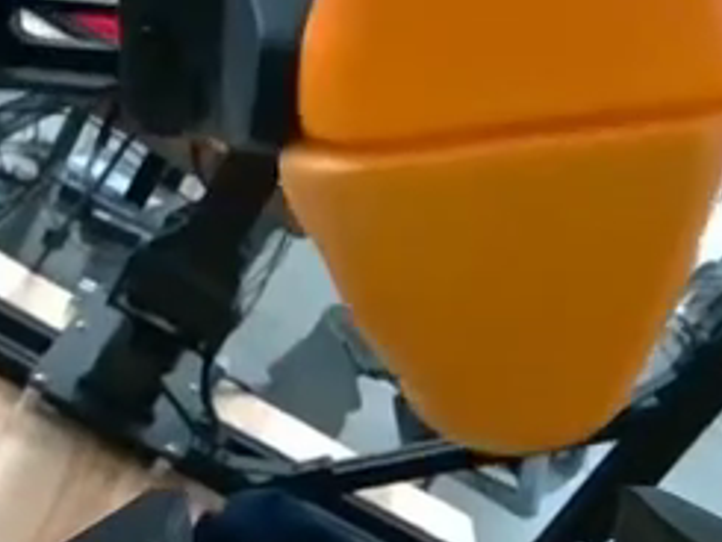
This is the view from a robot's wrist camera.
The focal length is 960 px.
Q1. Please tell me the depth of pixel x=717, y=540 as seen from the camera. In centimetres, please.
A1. 9 cm

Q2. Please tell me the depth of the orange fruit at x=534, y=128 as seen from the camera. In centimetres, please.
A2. 9 cm

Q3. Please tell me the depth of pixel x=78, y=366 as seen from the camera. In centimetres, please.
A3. 72 cm

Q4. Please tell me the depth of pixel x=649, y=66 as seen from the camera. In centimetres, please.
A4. 9 cm

